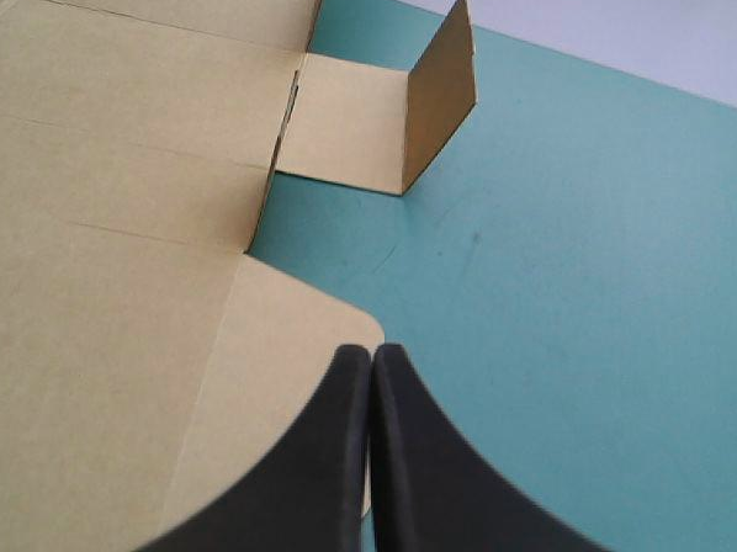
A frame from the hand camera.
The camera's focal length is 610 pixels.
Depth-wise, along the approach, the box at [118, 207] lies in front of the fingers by 29.2 cm.
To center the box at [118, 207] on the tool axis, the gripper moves 16.9 cm left and 6.2 cm down.
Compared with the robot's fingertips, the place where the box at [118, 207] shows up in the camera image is higher.
